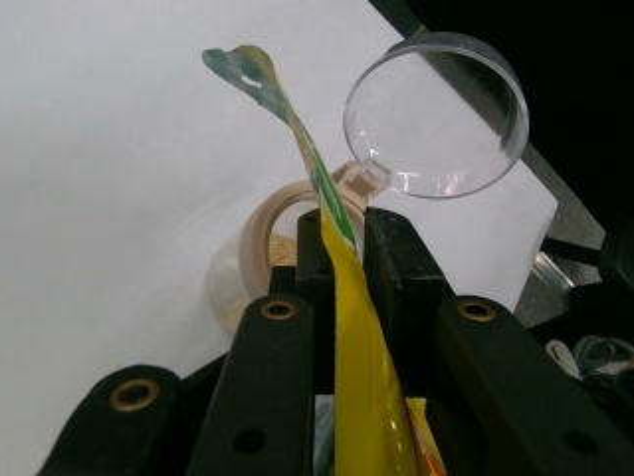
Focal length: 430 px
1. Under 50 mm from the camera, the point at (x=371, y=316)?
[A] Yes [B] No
B
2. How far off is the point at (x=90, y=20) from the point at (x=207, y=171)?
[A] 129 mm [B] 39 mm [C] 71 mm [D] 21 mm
A
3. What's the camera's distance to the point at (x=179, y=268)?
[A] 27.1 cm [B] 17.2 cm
A
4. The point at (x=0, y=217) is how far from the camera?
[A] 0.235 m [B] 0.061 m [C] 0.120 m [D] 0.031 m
A
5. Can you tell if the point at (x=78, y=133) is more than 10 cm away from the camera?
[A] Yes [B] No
A
